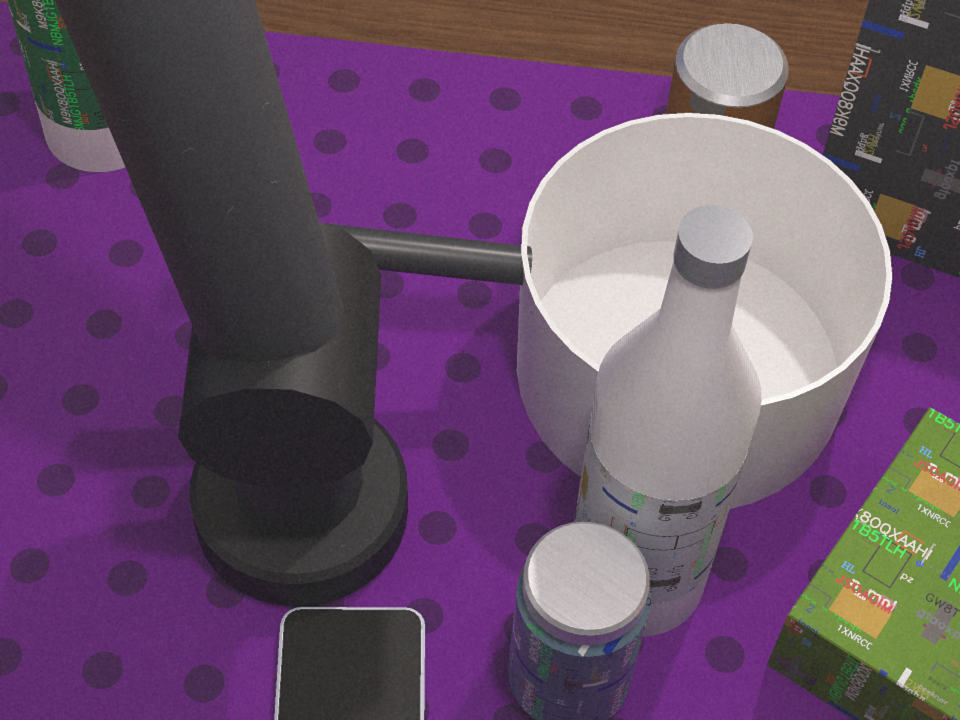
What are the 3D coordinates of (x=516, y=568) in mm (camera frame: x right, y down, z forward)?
(20, 115, 927)

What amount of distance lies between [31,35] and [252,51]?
40.8cm

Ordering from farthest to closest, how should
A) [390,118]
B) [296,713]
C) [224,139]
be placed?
[390,118] → [296,713] → [224,139]

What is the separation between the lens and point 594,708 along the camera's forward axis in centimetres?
84.9

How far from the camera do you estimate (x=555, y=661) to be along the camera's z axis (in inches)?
31.67

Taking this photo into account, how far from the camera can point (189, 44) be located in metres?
0.596

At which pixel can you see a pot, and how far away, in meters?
(626,262), 1.042 meters

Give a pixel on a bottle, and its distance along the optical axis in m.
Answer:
(676, 418), 0.740 m

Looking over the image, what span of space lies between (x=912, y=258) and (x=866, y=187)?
2.49 inches

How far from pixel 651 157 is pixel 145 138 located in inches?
16.56

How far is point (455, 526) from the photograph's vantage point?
3.085 feet

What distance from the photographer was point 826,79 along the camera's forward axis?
7.989 feet

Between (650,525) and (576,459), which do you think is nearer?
(650,525)

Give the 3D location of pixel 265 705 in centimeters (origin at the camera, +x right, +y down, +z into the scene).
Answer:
(-11.2, 18.0, 87.8)

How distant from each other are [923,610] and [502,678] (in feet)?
0.721

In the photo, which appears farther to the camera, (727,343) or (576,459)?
(576,459)

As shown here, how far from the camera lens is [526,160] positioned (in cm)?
109.2

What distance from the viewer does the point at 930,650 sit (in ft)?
2.751

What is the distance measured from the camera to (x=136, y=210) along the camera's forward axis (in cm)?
105.9
